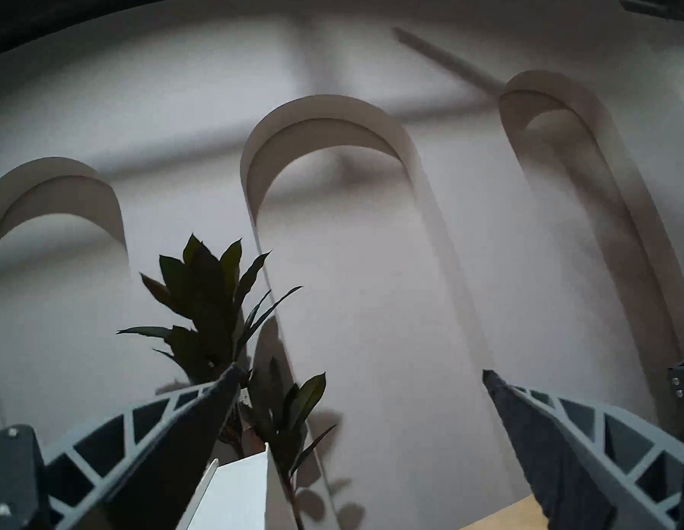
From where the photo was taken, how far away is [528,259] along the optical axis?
1594 mm

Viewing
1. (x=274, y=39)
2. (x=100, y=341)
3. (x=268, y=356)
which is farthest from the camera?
(x=274, y=39)

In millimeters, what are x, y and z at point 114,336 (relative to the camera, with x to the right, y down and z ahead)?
(-954, 291, 1497)

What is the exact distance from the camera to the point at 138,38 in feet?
5.515

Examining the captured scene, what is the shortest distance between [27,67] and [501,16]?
8.509 ft

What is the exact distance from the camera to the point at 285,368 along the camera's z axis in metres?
1.361

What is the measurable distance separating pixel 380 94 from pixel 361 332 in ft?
3.664

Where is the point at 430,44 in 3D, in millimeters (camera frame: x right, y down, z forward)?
(454, -1167, 1861)

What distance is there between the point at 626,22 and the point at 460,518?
11.083ft

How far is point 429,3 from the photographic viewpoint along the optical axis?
195.0 centimetres

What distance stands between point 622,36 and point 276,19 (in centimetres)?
231.5

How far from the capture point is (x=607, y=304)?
1.788 metres

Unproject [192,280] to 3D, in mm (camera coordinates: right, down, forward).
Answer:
(-446, 43, 1098)

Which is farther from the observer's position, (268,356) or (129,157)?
(129,157)

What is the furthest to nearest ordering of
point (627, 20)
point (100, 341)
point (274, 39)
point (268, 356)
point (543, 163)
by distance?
point (627, 20) > point (543, 163) > point (274, 39) > point (100, 341) > point (268, 356)

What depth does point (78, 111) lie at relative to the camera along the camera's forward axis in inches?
60.97

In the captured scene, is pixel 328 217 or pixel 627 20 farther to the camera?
pixel 627 20

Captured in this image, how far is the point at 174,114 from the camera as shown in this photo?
159.1 cm

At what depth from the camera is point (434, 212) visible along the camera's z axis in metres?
1.678

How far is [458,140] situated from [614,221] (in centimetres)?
109.4

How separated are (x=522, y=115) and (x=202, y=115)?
1739 mm

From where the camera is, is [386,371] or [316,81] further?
[316,81]

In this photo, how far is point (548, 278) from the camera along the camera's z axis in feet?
5.189
